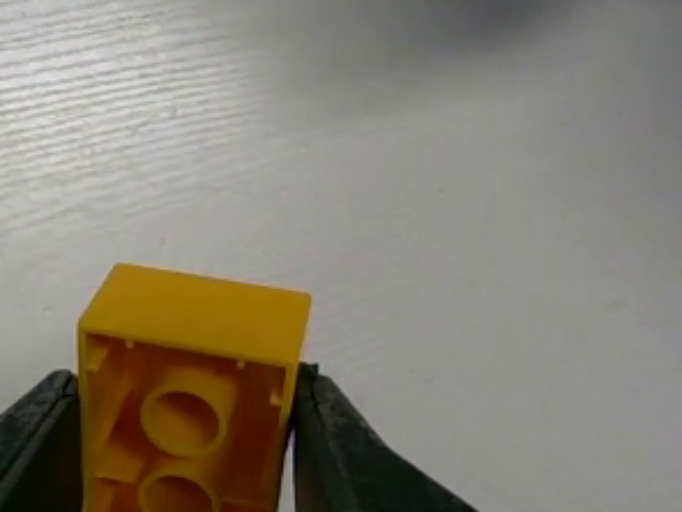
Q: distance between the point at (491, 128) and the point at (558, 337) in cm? 7.8 cm
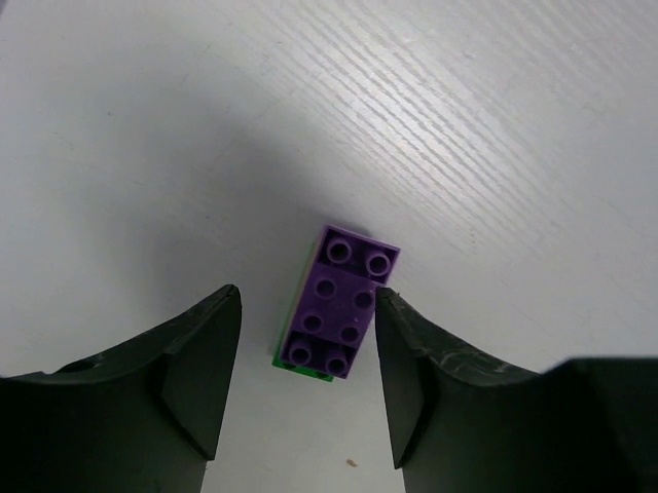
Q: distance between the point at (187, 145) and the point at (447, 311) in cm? 14.5 cm
